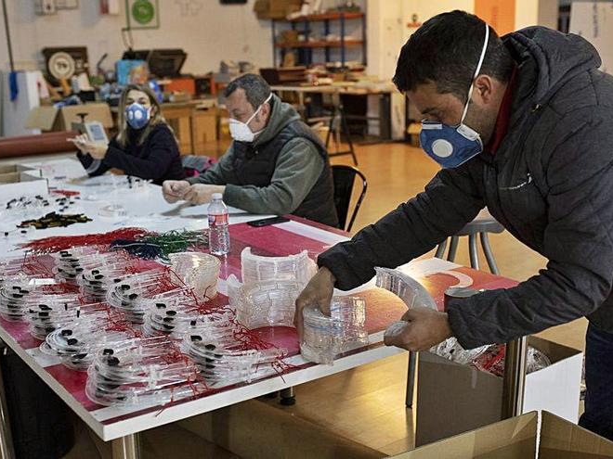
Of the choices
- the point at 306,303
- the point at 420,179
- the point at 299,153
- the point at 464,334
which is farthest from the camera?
the point at 420,179

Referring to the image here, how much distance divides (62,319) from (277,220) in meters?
1.19

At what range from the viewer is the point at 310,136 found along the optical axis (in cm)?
310

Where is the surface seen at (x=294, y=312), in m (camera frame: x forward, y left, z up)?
(1.74, 0.03, -0.19)

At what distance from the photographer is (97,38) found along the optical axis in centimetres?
973

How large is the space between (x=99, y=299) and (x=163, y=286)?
6.3 inches

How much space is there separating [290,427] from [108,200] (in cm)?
159

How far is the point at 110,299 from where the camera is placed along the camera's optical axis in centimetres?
182

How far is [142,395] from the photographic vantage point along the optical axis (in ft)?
4.60

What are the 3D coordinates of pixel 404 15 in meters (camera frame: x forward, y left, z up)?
(10.10, -1.31, 2.87)

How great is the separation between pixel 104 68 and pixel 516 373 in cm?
898

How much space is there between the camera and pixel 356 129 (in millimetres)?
10659

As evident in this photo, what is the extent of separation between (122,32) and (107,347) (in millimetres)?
9088

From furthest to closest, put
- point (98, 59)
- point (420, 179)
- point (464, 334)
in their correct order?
point (98, 59) → point (420, 179) → point (464, 334)

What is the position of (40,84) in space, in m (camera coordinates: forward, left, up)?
(8.02, 2.84, 1.55)

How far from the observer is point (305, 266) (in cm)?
205

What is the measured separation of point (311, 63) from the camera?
11604 millimetres

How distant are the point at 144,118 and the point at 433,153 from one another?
101 inches

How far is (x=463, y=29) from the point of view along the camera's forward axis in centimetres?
132

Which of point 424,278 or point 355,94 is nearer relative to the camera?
point 424,278

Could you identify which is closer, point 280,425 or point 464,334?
point 464,334

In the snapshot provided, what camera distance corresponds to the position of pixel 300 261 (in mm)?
2037

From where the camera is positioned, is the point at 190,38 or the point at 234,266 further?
the point at 190,38
